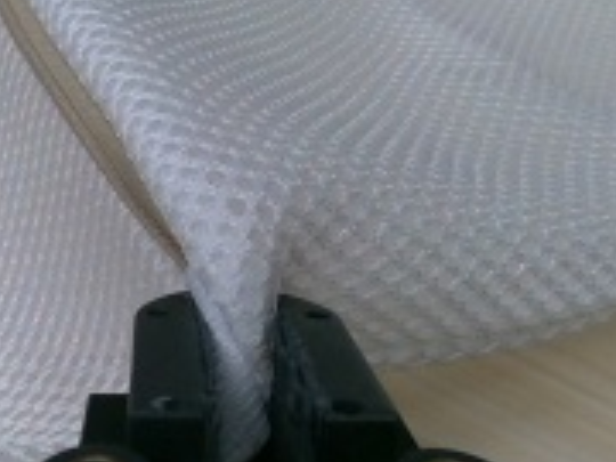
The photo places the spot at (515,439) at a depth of 15.5 cm.
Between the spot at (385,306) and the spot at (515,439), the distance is 5.1 cm.
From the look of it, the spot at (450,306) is 13.0 cm from the camera.
